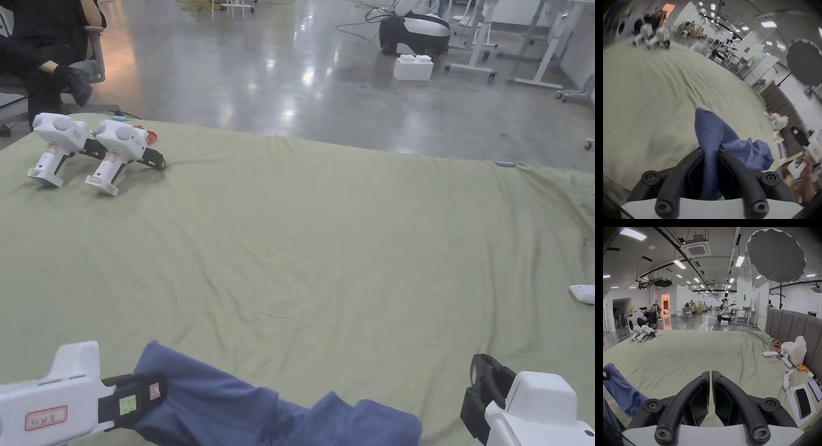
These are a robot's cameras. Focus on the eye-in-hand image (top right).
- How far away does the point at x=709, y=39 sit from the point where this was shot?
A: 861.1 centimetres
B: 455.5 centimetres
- B: 455.5 centimetres
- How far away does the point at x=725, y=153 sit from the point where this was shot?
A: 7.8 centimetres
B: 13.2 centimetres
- A: 7.8 centimetres
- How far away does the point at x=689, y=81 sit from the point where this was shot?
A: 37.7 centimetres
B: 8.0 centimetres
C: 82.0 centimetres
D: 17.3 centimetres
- A: 37.7 centimetres
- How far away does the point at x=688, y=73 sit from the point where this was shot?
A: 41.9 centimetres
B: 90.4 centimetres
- A: 41.9 centimetres
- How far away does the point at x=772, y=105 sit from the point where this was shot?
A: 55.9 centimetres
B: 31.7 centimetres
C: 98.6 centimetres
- C: 98.6 centimetres
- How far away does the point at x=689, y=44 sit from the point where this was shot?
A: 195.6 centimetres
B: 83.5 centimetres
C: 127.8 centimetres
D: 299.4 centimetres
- D: 299.4 centimetres
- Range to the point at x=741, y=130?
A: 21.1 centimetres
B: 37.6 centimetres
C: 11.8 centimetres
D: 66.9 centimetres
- B: 37.6 centimetres
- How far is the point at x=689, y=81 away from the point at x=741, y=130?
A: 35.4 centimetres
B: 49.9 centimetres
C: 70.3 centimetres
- A: 35.4 centimetres
